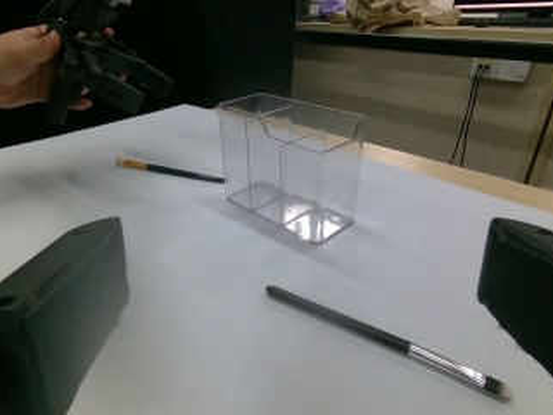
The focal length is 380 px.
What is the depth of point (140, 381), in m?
0.211
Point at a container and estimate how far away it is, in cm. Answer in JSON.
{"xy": [291, 163], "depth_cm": 30.4}
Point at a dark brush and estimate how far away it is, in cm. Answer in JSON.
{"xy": [386, 339], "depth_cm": 22.7}
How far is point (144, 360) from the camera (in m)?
0.224
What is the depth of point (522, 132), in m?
1.276
